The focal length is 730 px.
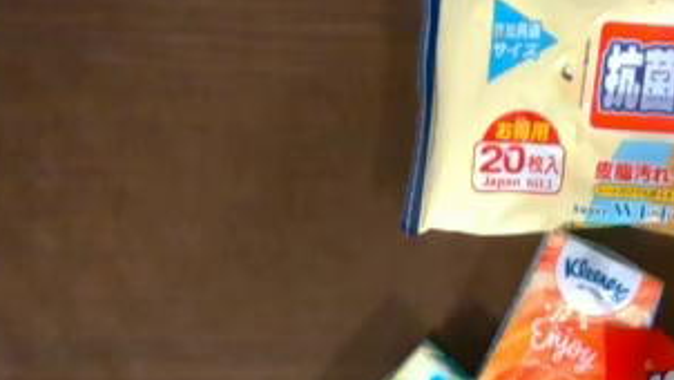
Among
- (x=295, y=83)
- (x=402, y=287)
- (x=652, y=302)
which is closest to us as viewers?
(x=652, y=302)

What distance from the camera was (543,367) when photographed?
0.935 feet

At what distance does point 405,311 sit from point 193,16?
0.563 ft

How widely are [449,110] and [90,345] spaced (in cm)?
20.0

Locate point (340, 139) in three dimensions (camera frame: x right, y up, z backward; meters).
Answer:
(0.002, 0.023, -0.341)

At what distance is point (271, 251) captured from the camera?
0.34 metres

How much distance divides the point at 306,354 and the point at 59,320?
12.0 centimetres

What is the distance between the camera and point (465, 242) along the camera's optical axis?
12.72 inches

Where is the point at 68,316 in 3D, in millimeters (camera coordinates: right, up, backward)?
(-126, -60, -357)

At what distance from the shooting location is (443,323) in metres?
0.32

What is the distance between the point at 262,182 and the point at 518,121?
122 mm

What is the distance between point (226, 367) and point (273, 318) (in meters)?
0.03

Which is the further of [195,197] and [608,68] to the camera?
[195,197]

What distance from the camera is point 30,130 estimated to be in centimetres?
37.2

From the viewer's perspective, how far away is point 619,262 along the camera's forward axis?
285 mm

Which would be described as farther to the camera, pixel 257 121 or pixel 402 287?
pixel 257 121

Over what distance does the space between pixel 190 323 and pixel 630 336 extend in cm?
19.8

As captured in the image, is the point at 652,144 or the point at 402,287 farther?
the point at 402,287

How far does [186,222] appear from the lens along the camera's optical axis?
0.35 metres

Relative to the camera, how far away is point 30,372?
1.174 feet

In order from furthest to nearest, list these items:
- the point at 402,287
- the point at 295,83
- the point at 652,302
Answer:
the point at 295,83, the point at 402,287, the point at 652,302

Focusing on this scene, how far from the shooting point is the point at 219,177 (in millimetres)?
350

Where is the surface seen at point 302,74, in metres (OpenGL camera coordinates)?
(-0.015, 0.053, -0.348)
